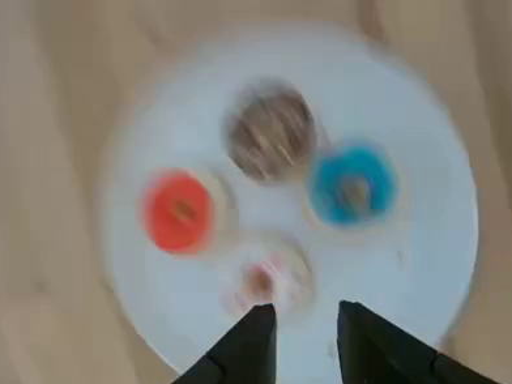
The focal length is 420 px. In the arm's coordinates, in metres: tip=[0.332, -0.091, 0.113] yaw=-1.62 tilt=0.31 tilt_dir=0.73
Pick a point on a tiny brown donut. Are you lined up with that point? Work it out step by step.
Tiny brown donut: pixel (273, 123)
Where the gripper would land: (331, 247)
Error right in the picture ≈ -0.029 m
Error up in the picture ≈ 0.064 m
Picture right, in the arm's axes = (cos(yaw), sin(yaw)) = (cos(-1.62), sin(-1.62)) = (-0.049, -0.999)
Picture up, in the arm's axes = (-sin(yaw), cos(yaw)) = (0.999, -0.049)
Move = error right × picture right + error up × picture up = -0.029 × (-0.049, -0.999) + 0.064 × (0.999, -0.049) = (0.065, 0.026) m
Target = tip + move = (0.332, -0.091) + (0.065, 0.026) = (0.397, -0.065) m
Length of the move = √(0.065² + 0.026²) = 0.070 m
Lined up (within 0.02 m)? 0.070 ≥ 0.02, so no
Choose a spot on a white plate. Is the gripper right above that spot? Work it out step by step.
White plate: pixel (404, 273)
Where the gripper would land: (331, 247)
Error right in the picture ≈ 0.037 m
Error up in the picture ≈ -0.012 m
Picture right, in the arm's axes = (cos(yaw), sin(yaw)) = (cos(-1.62), sin(-1.62)) = (-0.049, -0.999)
Picture up, in the arm's axes = (-sin(yaw), cos(yaw)) = (0.999, -0.049)
Move = error right × picture right + error up × picture up = 0.037 × (-0.049, -0.999) + (-0.012) × (0.999, -0.049) = (-0.014, -0.036) m
Target = tip + move = (0.332, -0.091) + (-0.014, -0.036) = (0.318, -0.127) m
Length of the move = √((-0.014)² + (-0.036)²) = 0.039 m
Lined up (within 0.02 m)? 0.039 ≥ 0.02, so no
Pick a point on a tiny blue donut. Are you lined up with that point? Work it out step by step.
Tiny blue donut: pixel (352, 183)
Where the gripper would land: (331, 247)
Error right in the picture ≈ 0.009 m
Error up in the picture ≈ 0.034 m
Picture right, in the arm's axes = (cos(yaw), sin(yaw)) = (cos(-1.62), sin(-1.62)) = (-0.049, -0.999)
Picture up, in the arm's axes = (-sin(yaw), cos(yaw)) = (0.999, -0.049)
Move = error right × picture right + error up × picture up = 0.009 × (-0.049, -0.999) + 0.034 × (0.999, -0.049) = (0.034, -0.011) m
Target = tip + move = (0.332, -0.091) + (0.034, -0.011) = (0.366, -0.102) m
Length of the move = √(0.034² + (-0.011)²) = 0.036 m
Lined up (within 0.02 m)? 0.036 ≥ 0.02, so no
